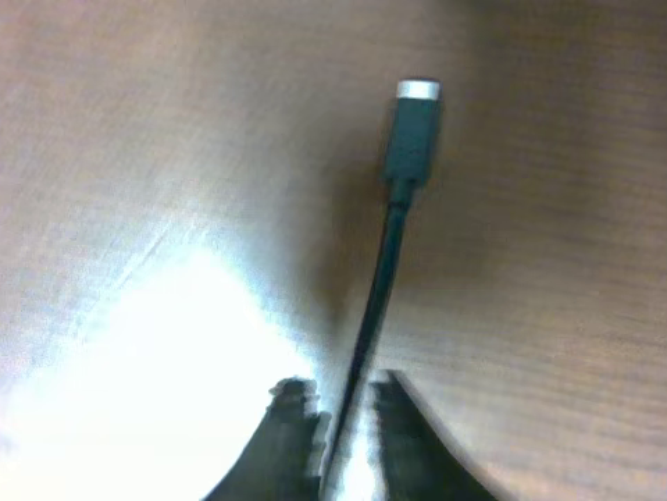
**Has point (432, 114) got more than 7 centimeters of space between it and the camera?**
Yep

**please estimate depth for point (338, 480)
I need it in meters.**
About 0.137 meters

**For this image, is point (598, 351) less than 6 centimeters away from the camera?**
Nope

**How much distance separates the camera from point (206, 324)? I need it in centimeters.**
About 13.2 centimeters

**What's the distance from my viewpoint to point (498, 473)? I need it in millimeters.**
About 138 millimeters

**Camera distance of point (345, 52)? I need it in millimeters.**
About 124 millimeters

